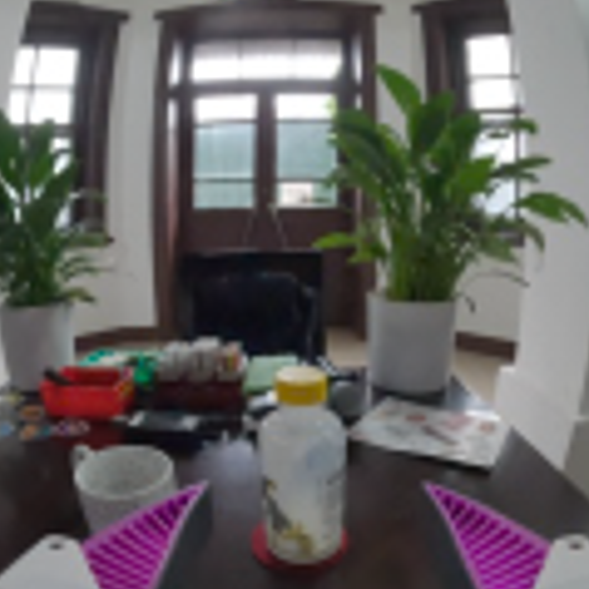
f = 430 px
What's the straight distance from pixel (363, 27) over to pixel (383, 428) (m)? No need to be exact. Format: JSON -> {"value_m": 3.4}
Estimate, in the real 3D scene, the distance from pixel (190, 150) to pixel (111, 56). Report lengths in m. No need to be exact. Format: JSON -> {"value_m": 1.1}
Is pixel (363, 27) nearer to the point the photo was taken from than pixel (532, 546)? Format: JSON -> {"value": false}
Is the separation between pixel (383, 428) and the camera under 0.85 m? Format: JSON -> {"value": true}
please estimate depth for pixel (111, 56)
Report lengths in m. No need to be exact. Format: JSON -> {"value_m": 3.0}
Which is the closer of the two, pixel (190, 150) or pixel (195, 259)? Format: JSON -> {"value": "pixel (195, 259)"}
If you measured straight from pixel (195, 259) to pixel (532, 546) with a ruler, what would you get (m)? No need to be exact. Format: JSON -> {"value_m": 1.2}
